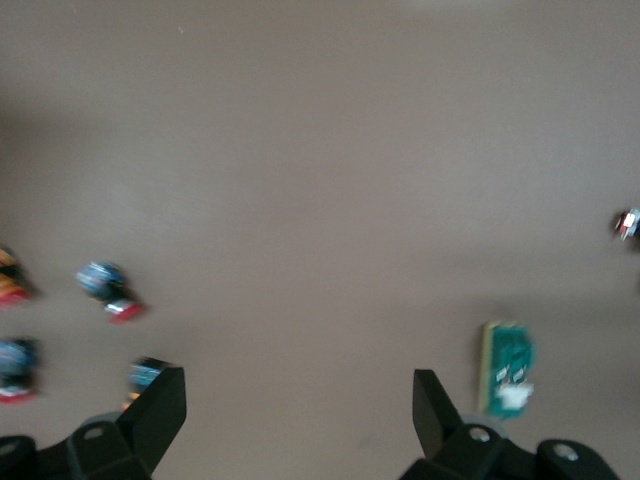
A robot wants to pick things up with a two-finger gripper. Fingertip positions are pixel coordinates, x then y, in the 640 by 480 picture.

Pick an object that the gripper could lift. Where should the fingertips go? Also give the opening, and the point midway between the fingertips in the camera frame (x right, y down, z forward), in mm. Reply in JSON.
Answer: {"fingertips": [[97, 302], [130, 282]], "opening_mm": 52, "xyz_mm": [-276, 64, 508]}

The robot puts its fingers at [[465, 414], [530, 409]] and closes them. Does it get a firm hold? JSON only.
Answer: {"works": false, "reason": "off_balance"}

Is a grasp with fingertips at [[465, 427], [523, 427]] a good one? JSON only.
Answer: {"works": false, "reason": "misses"}

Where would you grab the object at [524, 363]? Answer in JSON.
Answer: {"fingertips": [[469, 369], [534, 372]]}

